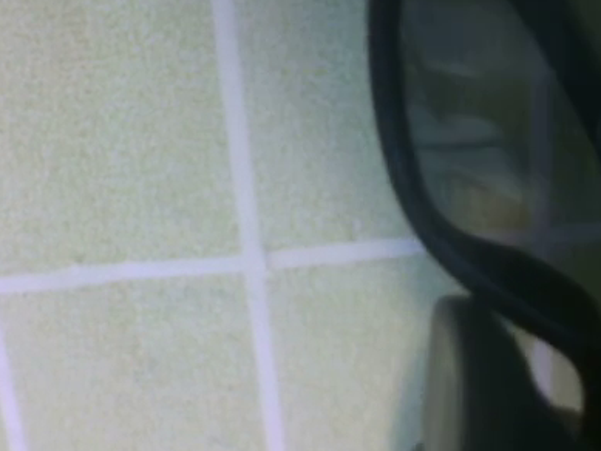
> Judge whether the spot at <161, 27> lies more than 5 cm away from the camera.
yes
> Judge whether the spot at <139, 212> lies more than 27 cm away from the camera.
no
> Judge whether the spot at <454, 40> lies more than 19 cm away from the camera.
no
